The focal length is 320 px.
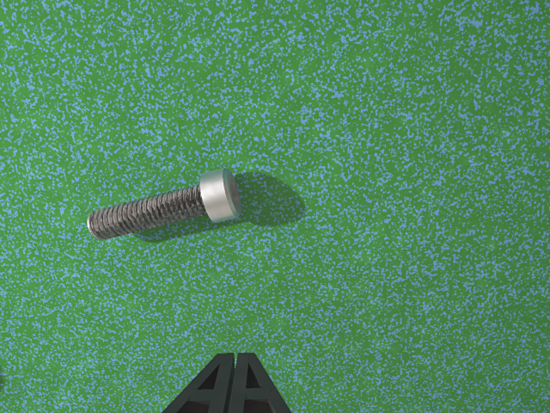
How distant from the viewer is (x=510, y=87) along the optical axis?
0.186m

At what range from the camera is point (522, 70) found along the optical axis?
0.183 metres

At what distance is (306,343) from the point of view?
0.235 m

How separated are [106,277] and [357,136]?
19.7 cm

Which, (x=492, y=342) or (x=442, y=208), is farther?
(x=492, y=342)

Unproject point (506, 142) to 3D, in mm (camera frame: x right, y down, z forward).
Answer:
(142, -39, 194)

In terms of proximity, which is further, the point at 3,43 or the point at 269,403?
the point at 3,43

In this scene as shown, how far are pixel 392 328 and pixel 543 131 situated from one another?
159 millimetres

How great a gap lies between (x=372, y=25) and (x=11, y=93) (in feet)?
0.724

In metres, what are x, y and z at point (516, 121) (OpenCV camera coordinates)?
(0.145, -0.051, 0.191)

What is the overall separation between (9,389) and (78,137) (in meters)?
0.216

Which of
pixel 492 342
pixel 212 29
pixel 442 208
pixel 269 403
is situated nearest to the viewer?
pixel 269 403

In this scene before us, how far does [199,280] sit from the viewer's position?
224 millimetres

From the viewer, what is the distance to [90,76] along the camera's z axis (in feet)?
0.628

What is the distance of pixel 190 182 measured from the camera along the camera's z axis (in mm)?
206

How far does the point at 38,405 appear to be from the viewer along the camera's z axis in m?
0.257

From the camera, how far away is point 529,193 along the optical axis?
20.1 centimetres
